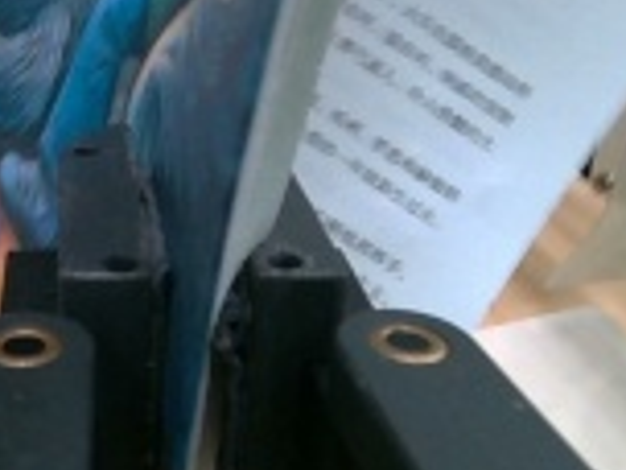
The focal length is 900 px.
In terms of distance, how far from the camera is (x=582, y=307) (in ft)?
1.486

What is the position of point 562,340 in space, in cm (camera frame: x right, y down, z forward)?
(10.0, 4.2, 42.0)

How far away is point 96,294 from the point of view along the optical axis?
3.01 inches

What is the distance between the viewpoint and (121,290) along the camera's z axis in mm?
77

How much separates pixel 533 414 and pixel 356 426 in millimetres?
12

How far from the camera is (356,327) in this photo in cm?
7.8

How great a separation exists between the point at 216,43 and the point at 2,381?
0.038m

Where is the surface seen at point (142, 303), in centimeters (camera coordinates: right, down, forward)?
(-1.5, 0.6, 7.8)

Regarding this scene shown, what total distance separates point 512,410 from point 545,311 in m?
0.373

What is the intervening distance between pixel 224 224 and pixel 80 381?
22mm

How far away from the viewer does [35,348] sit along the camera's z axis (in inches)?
2.76

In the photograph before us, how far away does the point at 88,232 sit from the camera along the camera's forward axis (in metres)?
0.083

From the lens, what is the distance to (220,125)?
3.26 inches

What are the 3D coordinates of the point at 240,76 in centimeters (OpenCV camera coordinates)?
(-0.6, -1.4, 8.0)

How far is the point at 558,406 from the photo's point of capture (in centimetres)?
38.2

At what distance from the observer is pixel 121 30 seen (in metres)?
0.117

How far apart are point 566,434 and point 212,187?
313mm
